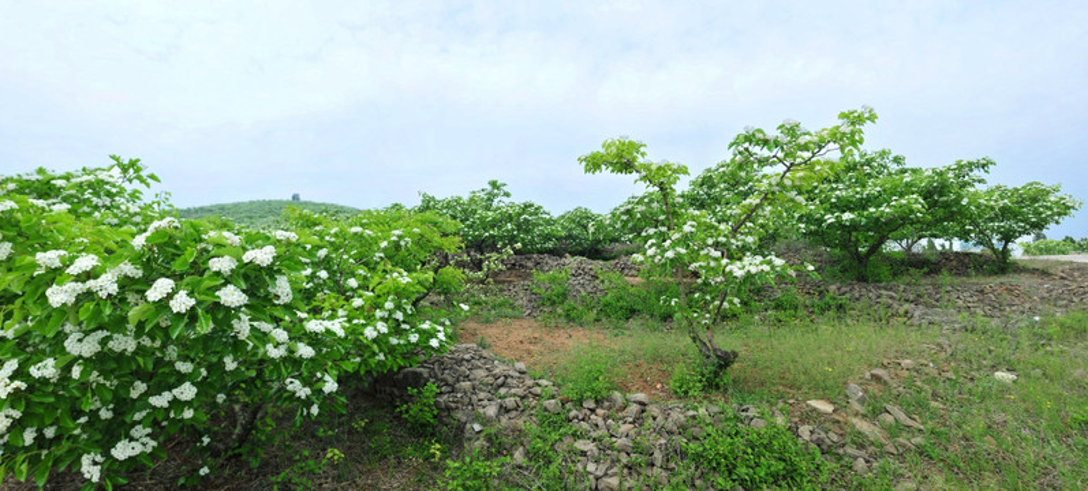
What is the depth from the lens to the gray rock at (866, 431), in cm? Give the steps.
Edge pixels: (850, 418), (887, 442)
True size across the view ≈ 45.8 cm
Size in pixels = sqrt((887 - 850)^2 + (442 - 418)^2) = 44 px
Focal length ≈ 450 px
Distance from the camera = focal length * true size / size in pixels = 450 * 45.8 / 44 = 468.4 cm
